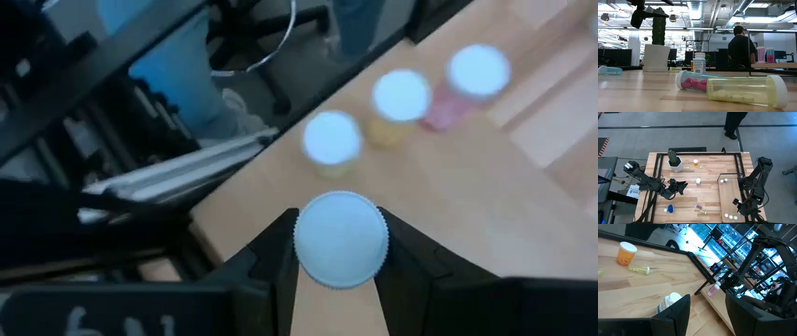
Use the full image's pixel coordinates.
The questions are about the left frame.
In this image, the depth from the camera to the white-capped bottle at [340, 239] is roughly 8 centimeters.
